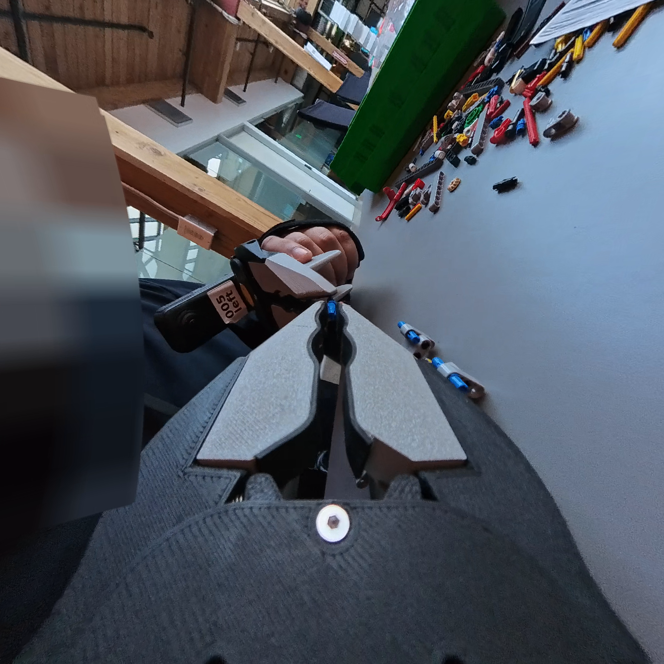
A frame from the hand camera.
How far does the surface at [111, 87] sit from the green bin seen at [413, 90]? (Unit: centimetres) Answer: 468.1 centimetres
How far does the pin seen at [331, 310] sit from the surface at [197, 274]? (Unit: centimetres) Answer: 445.7 centimetres
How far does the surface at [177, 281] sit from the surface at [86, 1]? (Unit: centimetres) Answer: 420.5 centimetres
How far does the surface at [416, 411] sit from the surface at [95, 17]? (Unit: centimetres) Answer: 467.9 centimetres
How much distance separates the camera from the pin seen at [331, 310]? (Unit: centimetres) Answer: 13.1 centimetres
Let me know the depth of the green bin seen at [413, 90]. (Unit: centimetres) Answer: 40.3 centimetres
